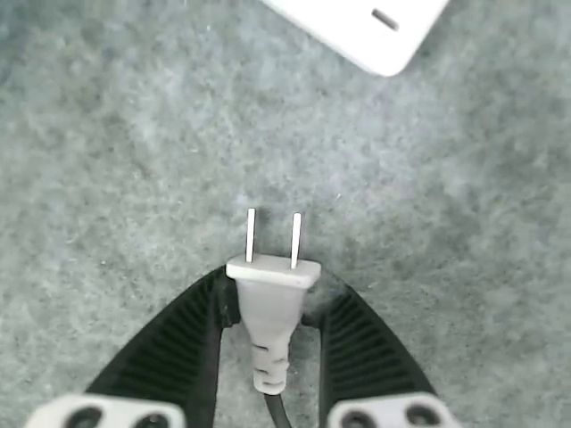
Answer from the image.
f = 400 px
A string stretched from pixel x=320, y=186 to the plug located at x=267, y=325 would measure 41 millimetres.
Out of pixel x=255, y=413 and the plug located at x=267, y=325, closest to the camera is the plug located at x=267, y=325.
Pixel x=283, y=21 is at a depth of 96 millimetres.
Pixel x=135, y=246 has a depth from the camera of 114 millimetres.
